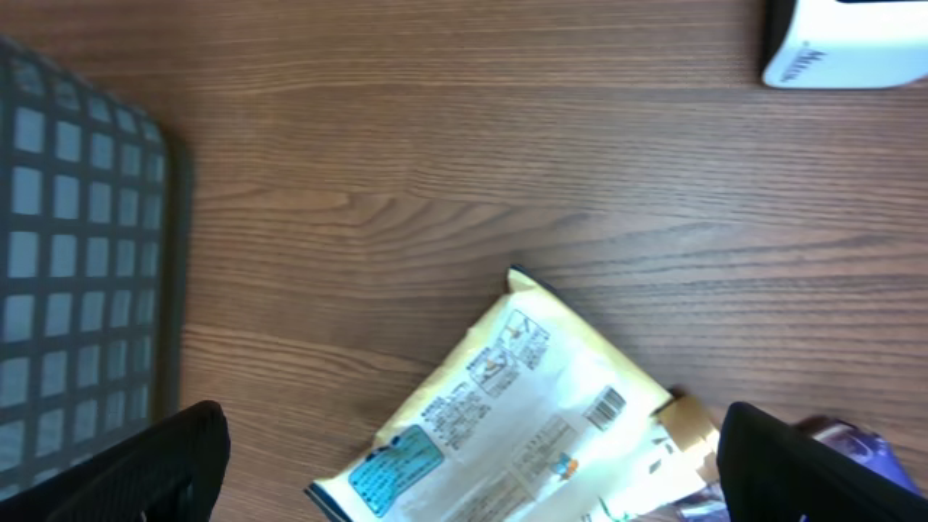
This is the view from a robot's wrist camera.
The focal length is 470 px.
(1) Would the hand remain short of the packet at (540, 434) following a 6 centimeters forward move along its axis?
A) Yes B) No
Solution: A
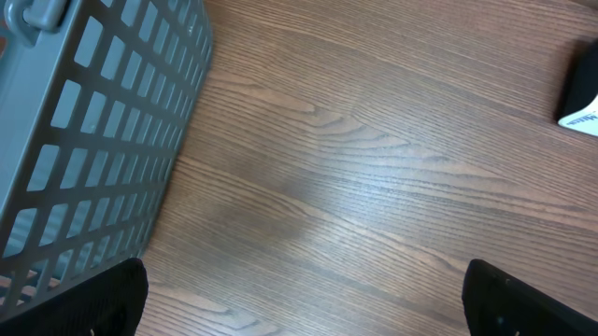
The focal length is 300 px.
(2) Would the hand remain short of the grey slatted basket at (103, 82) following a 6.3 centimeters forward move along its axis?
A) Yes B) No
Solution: A
